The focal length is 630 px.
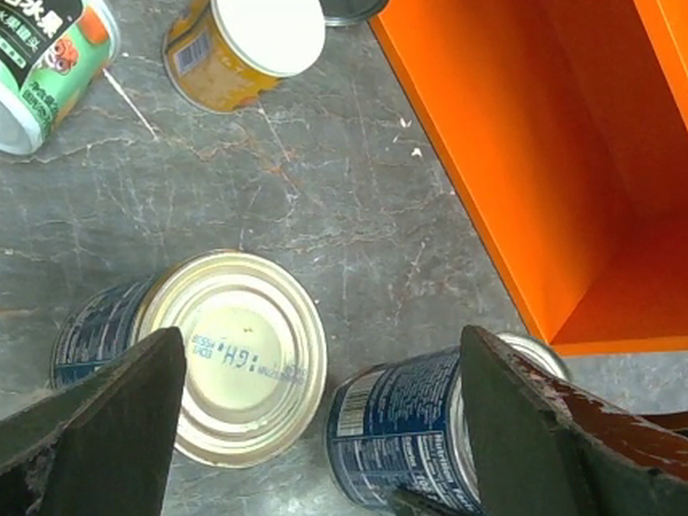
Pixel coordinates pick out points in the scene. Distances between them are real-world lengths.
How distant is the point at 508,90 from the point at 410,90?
0.390ft

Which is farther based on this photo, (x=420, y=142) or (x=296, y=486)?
(x=420, y=142)

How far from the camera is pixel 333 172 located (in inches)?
16.92

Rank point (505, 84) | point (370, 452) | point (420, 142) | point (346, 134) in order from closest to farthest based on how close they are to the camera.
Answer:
point (370, 452), point (346, 134), point (420, 142), point (505, 84)

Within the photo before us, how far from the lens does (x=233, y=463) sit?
230mm

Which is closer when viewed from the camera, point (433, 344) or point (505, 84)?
point (433, 344)

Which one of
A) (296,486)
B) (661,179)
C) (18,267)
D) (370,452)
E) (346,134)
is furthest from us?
(661,179)

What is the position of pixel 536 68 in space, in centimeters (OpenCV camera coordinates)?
(17.9, -17.7, 58.9)

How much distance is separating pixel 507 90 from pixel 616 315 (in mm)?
213

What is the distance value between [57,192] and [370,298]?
0.21 meters

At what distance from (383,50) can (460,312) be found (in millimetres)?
209

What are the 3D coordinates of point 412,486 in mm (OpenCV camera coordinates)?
(32, 109, 298)

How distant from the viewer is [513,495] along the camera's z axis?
104 millimetres

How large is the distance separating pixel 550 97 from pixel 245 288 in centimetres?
45.3

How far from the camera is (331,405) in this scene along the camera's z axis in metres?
0.37

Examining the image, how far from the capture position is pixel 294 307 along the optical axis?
0.844 ft

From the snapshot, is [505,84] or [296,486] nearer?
[296,486]

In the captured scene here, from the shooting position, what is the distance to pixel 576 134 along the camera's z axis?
0.61 metres

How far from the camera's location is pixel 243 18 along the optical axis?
31.5 cm

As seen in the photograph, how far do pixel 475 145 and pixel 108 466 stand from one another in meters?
0.46

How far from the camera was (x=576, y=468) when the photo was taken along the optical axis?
7.8cm

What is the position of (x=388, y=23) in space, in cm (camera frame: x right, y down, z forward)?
(3.3, -17.6, 47.1)

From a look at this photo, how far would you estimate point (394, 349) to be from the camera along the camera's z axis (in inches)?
17.24
